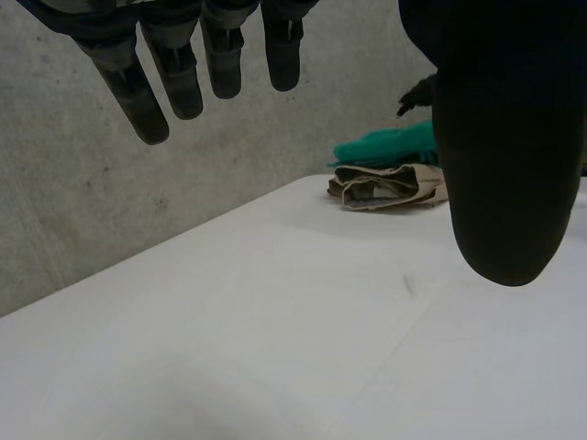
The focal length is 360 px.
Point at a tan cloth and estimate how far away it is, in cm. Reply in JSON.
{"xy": [415, 183], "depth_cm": 59.4}
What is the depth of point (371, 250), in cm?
49.5
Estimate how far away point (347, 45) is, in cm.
107.1
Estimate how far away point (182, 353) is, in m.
0.365
